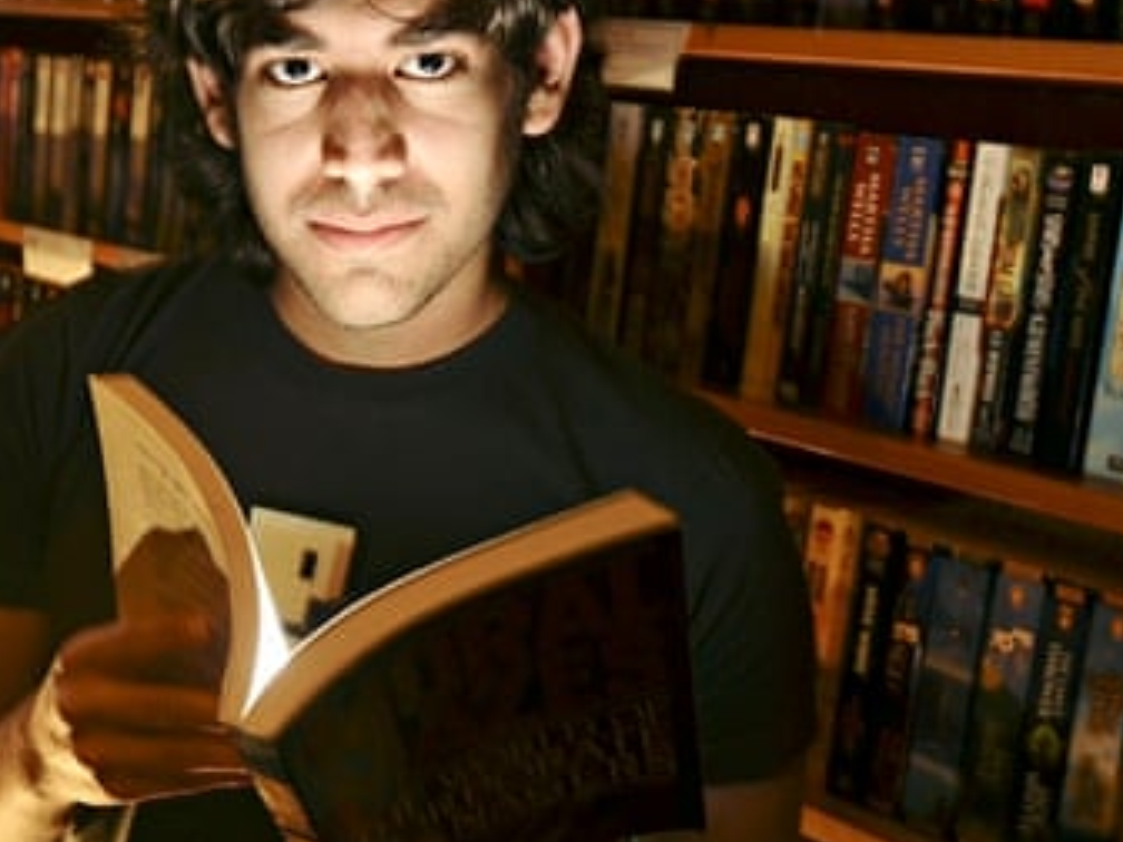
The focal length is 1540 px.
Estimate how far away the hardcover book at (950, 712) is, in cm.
108.4
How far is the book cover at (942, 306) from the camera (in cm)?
106.1
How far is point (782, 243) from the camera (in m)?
1.142
